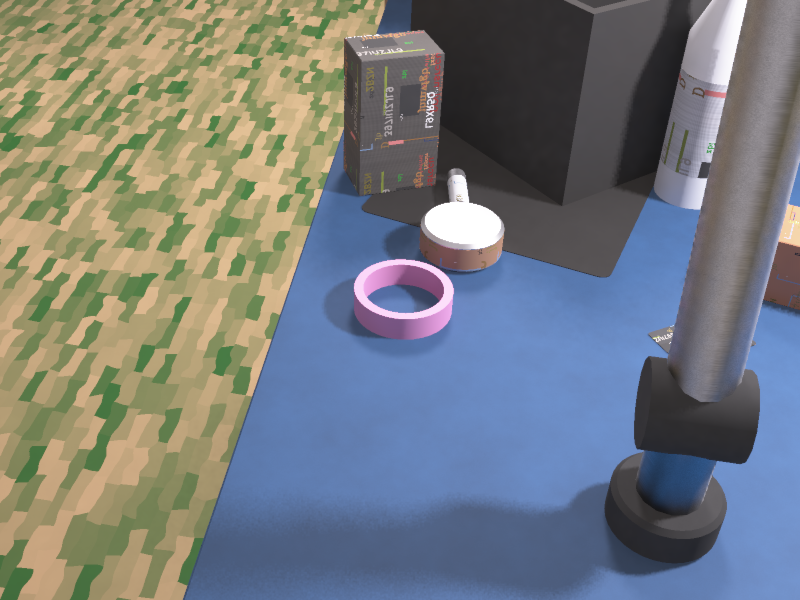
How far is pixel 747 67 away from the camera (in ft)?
1.777

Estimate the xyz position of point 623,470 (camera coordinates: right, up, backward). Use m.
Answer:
(0.166, -0.127, -0.716)

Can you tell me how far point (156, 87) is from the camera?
2.720m

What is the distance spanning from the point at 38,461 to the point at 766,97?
1.381 meters

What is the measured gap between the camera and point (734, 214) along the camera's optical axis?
1.871 feet

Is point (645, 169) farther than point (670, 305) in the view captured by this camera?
Yes

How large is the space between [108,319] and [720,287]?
151.6cm

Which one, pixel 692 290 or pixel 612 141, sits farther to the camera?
pixel 612 141

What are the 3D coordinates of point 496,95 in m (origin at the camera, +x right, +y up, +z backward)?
(0.111, 0.235, -1.106)

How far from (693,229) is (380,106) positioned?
1.195 feet

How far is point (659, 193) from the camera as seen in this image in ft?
3.605

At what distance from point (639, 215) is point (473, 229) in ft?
0.715

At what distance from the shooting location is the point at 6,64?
2801 millimetres

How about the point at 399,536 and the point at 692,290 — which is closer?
the point at 692,290

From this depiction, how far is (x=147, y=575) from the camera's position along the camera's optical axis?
1427 mm

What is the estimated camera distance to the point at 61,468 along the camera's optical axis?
158.6 cm

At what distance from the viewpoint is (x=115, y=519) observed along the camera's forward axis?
1.507 metres
